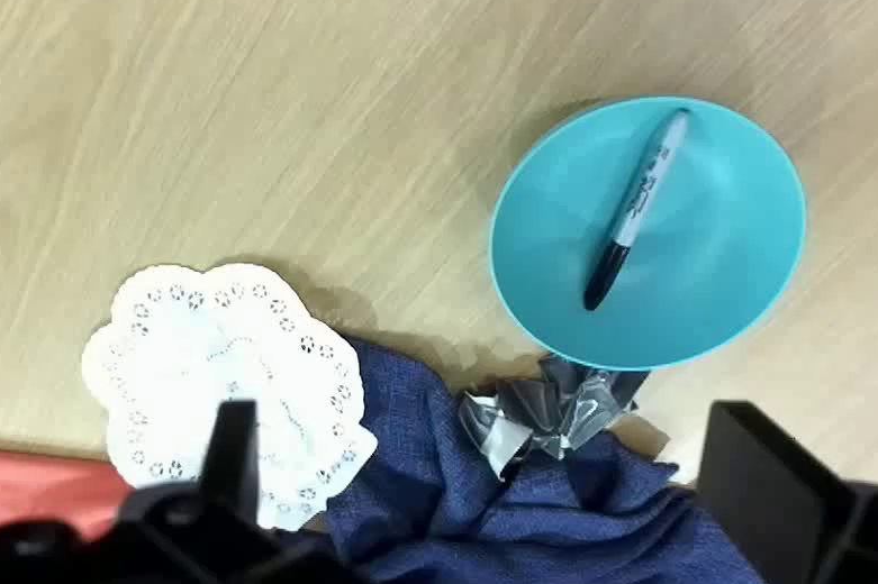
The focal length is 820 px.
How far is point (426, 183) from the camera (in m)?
0.54
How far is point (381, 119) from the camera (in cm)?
52.1
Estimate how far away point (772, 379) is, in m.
0.57
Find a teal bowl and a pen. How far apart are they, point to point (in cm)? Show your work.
Teal bowl: at (713, 255), depth ~ 51.8 cm
Pen: at (668, 140), depth ~ 47.6 cm
Offset in the image plane ~ 7.7 cm
Depth offset = 51.8 - 47.6 = 4.2 cm
Distance = sqrt(offset in the image plane**2 + depth offset**2) = sqrt(7.7**2 + 4.2**2) = 8.8 cm
